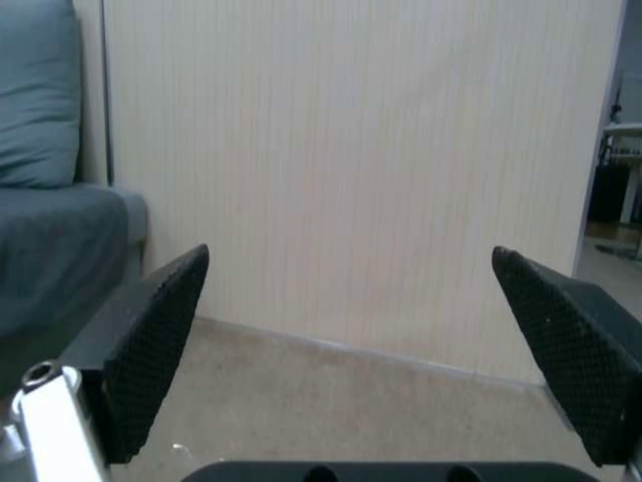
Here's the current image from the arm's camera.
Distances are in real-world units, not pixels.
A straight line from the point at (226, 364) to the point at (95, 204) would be 0.47 meters long.
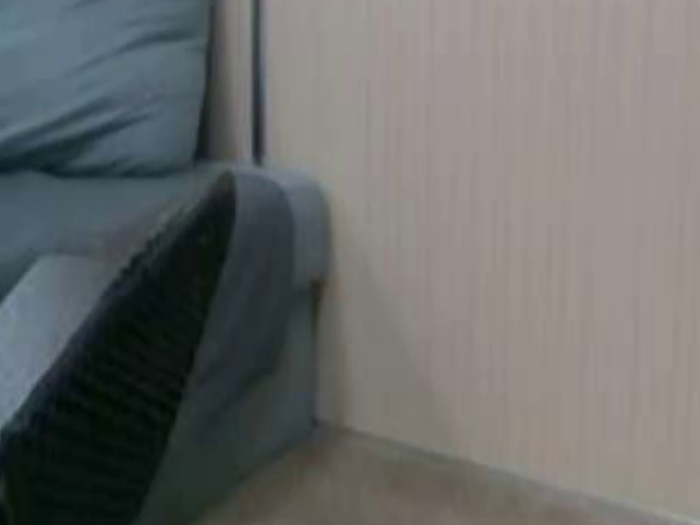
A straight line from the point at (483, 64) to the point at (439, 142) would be 0.11 meters long.
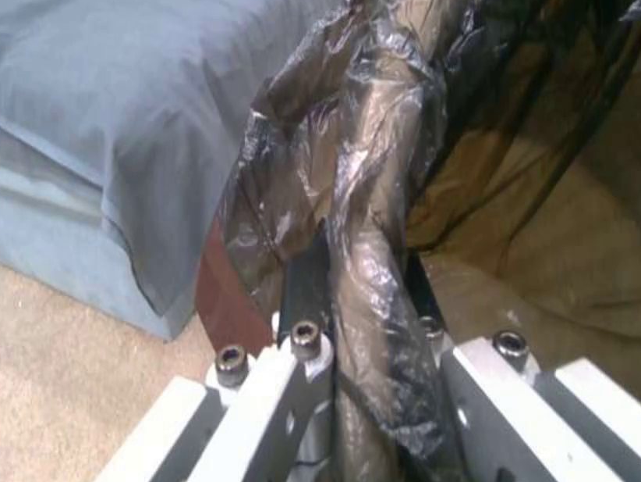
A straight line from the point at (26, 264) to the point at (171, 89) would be 0.43 meters long.
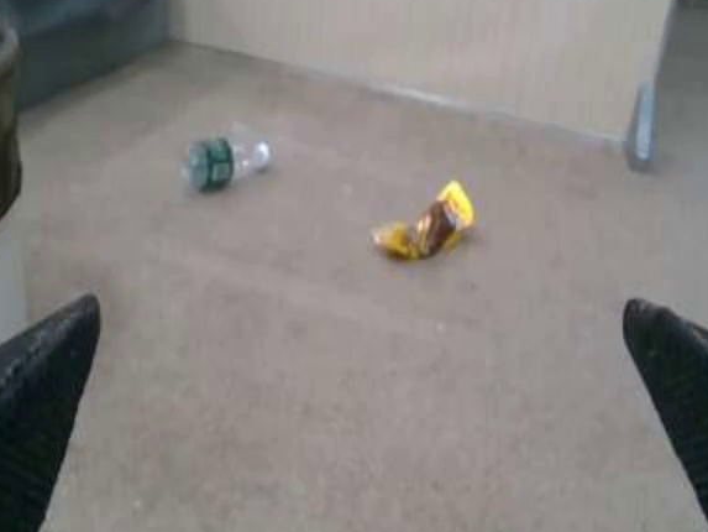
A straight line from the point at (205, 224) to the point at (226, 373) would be 0.30 meters long.
